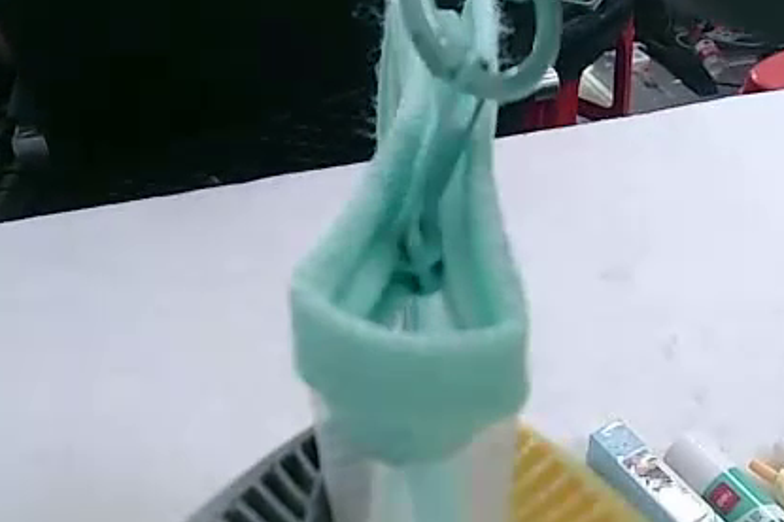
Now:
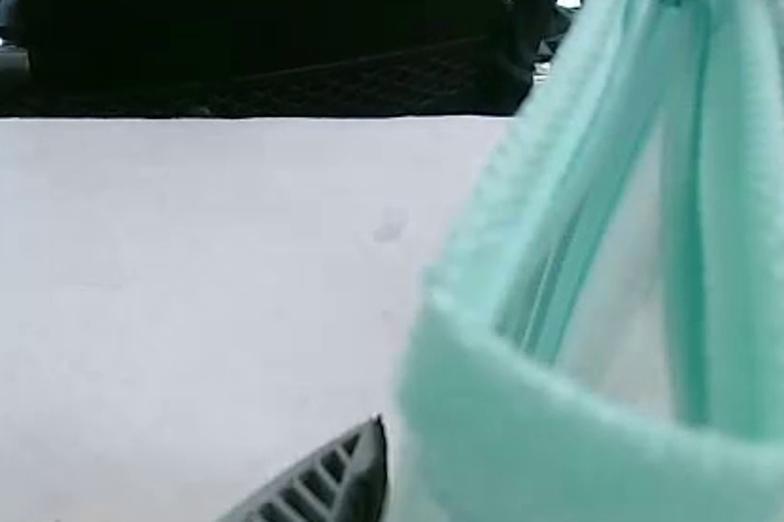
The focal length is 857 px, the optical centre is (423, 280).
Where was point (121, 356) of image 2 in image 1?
[159, 434]
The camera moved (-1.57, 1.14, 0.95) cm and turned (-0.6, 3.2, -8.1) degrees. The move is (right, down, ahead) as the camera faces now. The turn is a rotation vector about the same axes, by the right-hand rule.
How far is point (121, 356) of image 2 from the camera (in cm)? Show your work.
Same point in image 1: (159, 434)
Lens distortion: small
Without the rotation = (159, 434) rotated by (0.6, -3.2, 8.1) degrees = (87, 385)
Parallax in x = 87 − 121 = -34 px
Pixels from centre = 87 − 423 = -336 px
Depth = (focal length × move right − pixels from centre × move ahead) / parallax = (857 × (-1.57) − (-336) × 0.95) / (-34) = (-1345.49 − (-319.2)) / (-34) = -1026.29 / (-34) = 30.2 cm
